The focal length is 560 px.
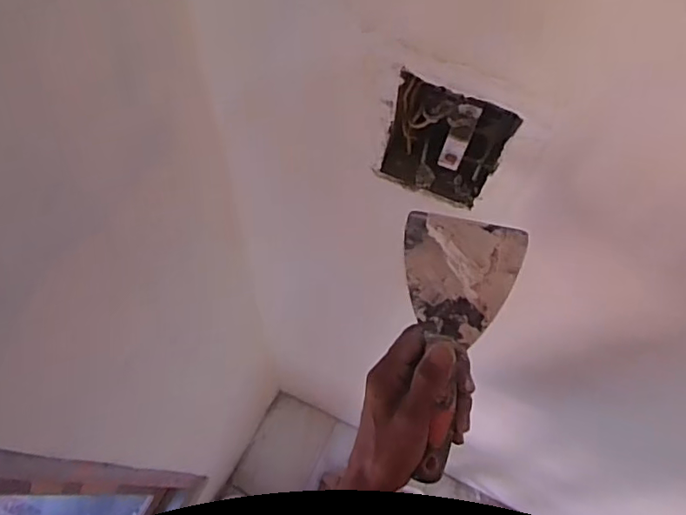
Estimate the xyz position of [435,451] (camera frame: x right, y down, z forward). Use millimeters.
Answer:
(69, 146, 424)

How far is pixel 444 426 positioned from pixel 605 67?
26.7 cm

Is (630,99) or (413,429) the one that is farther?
(413,429)

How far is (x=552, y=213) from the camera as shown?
514 millimetres

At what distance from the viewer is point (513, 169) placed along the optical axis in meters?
0.464

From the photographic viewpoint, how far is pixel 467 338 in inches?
17.06

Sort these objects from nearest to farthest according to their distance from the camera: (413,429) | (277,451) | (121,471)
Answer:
(413,429) < (121,471) < (277,451)

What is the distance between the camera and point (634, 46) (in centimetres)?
33.2

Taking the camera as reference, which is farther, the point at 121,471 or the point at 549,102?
the point at 121,471

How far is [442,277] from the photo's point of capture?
0.430 m

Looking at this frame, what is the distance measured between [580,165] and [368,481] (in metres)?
0.286

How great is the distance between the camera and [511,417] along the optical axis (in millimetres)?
1302

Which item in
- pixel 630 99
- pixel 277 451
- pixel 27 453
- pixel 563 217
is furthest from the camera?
pixel 277 451

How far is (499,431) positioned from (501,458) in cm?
14.4

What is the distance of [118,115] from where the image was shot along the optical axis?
45.3 cm

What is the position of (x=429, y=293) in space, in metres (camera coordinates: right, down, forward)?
(0.066, 0.027, 0.428)

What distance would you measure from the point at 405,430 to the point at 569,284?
36.5cm

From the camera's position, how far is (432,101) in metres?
0.484

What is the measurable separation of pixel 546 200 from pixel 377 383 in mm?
221

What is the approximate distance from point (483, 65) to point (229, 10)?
21.6cm

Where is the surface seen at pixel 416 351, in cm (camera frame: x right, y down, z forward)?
(5.5, 7.2, 43.0)

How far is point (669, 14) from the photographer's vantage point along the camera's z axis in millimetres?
305

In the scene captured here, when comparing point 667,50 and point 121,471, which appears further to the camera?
point 121,471
